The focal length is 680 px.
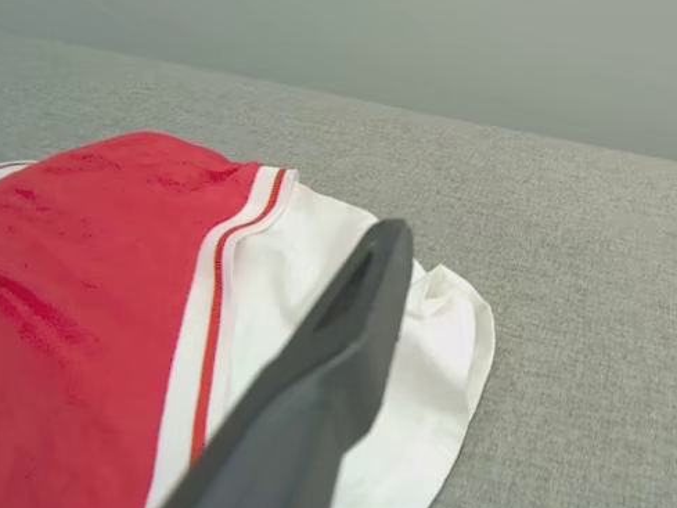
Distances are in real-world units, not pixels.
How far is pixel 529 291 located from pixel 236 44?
0.486 meters

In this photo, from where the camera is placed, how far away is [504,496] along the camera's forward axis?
20.2 cm

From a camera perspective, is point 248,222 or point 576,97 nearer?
point 248,222

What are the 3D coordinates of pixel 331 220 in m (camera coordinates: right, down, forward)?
(-0.002, -0.013, 0.285)

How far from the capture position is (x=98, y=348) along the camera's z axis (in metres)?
0.237

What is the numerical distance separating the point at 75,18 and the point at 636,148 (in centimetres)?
56.9

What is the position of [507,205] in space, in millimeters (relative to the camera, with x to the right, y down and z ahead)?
(77, -22, 309)

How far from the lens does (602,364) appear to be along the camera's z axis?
0.233 meters

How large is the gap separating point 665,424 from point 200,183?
0.663ft

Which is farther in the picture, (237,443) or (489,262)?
(489,262)

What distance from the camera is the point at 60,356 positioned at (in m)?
0.234

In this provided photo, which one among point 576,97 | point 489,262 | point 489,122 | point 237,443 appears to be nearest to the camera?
point 237,443

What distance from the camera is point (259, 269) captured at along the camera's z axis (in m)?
0.263

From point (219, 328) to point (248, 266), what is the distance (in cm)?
2.9

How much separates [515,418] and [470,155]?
165 millimetres

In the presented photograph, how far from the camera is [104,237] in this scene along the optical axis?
0.274 meters

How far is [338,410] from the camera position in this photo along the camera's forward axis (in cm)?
8.5

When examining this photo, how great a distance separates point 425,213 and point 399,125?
9.2 cm

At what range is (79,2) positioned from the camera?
0.728 metres

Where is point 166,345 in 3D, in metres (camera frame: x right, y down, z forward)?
(-0.052, 0.028, 0.240)

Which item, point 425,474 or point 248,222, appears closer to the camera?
point 425,474

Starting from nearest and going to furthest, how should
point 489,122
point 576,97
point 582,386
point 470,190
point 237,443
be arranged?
point 237,443 → point 582,386 → point 470,190 → point 576,97 → point 489,122

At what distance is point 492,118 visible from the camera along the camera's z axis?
58.2cm
